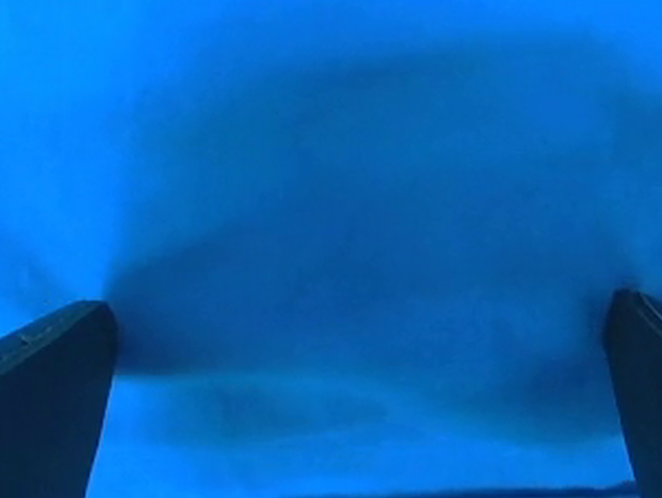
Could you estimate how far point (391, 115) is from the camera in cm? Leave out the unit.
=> 13.7
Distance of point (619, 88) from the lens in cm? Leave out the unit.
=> 12.9
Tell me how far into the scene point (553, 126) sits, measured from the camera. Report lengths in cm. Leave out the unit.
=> 13.3
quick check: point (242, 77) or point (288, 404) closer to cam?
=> point (242, 77)
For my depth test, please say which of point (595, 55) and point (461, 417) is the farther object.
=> point (461, 417)
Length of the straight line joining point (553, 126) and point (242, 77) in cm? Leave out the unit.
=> 5.0
